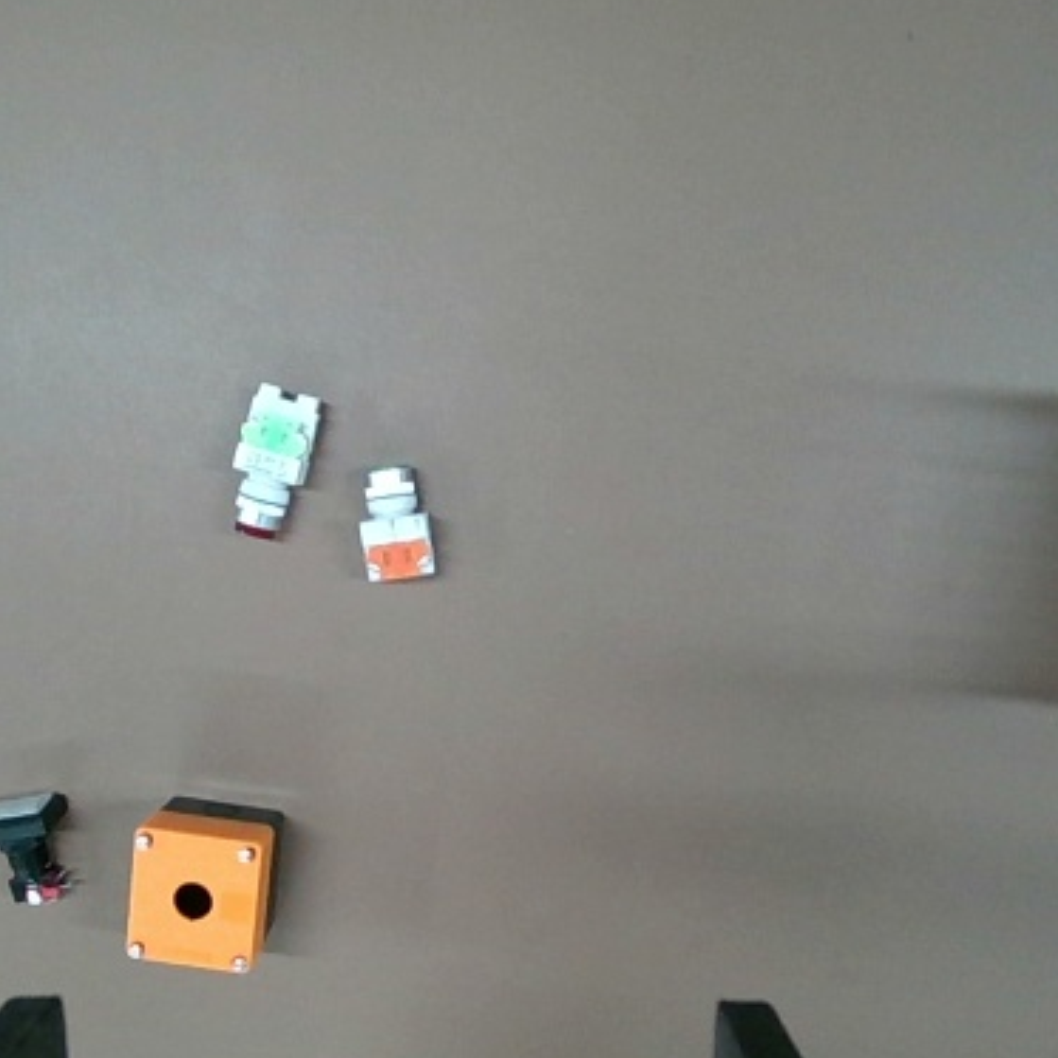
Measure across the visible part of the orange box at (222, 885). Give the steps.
Physical span: about 7.8 cm
Edge pixels: (132, 875), (273, 891)
Apparent span = sqrt((273 - 132)^2 + (891 - 875)^2) = 142 px
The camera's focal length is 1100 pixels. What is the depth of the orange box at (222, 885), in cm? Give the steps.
Distance from the camera = focal length * physical span / apparent span = 1100 * 7.8 / 142 = 60.4 cm
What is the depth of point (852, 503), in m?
0.622
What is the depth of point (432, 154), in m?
0.604
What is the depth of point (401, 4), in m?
0.594
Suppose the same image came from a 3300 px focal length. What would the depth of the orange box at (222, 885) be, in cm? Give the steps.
Distance from the camera = focal length * physical span / apparent span = 3300 * 7.8 / 142 = 181.3 cm
